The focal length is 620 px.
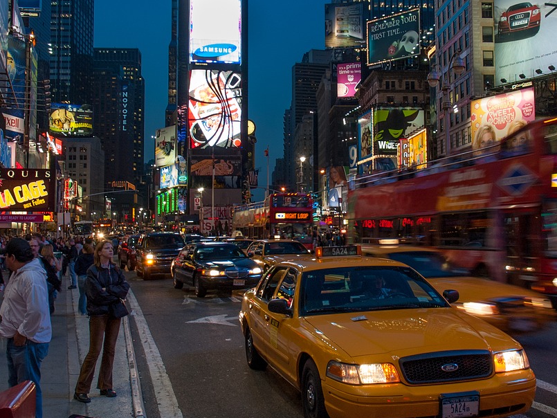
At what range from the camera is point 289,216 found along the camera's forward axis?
1353 inches

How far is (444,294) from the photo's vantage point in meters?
7.38

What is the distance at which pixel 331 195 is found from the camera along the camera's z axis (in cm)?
7953

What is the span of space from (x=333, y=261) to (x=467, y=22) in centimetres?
6224

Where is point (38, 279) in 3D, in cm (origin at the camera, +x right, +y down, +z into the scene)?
(-213, 63, 565)

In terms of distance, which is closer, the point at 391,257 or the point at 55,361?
the point at 55,361

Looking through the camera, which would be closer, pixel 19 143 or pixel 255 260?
pixel 255 260

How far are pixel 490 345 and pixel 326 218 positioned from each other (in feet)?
236

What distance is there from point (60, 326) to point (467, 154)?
33.6ft

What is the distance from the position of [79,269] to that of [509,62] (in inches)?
1596

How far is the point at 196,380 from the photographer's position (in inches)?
315

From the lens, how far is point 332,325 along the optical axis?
5.94 meters

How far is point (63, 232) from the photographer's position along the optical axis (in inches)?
2186

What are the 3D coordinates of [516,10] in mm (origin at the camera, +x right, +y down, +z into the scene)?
(17718, -14794, 45041)

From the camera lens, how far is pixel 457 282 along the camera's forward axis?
10476mm

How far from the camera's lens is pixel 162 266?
78.9ft

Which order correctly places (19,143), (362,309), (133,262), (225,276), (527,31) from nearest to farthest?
(362,309) → (225,276) → (133,262) → (527,31) → (19,143)

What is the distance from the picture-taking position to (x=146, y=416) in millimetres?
6439

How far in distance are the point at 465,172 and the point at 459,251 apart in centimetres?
200

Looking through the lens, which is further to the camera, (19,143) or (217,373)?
(19,143)

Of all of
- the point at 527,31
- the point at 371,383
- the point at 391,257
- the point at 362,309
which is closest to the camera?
the point at 371,383

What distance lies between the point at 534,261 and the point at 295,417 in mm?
8103

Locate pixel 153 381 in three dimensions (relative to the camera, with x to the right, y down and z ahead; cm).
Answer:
(-156, 216, 800)
